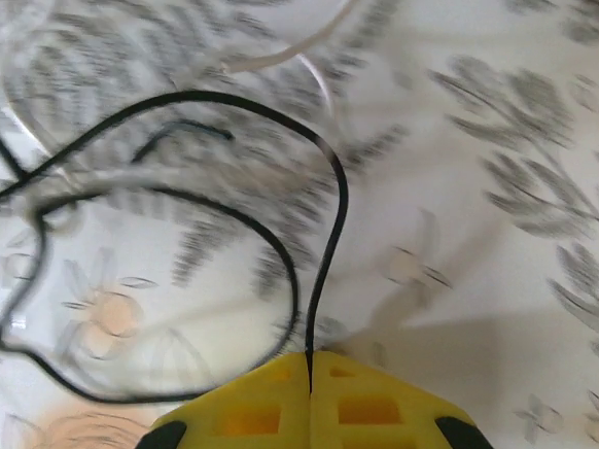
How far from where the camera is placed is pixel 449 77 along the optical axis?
0.086 meters

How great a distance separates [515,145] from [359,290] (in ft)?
0.154

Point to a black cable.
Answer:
(343, 192)

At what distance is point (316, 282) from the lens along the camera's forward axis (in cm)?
9.2

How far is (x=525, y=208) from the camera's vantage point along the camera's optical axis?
8.9cm

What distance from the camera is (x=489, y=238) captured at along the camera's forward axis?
9.0 cm

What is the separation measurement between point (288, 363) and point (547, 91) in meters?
0.081

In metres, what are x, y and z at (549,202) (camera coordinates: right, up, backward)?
(0.056, 0.005, -0.088)

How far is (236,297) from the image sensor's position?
0.304 ft

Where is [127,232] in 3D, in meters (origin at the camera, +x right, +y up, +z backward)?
(-0.039, -0.002, -0.092)

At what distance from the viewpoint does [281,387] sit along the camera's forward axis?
0.074m

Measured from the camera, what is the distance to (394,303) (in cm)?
9.2

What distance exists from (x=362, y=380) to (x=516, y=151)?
0.059 m

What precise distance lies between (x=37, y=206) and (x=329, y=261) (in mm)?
68

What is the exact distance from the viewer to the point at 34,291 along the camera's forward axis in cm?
9.4
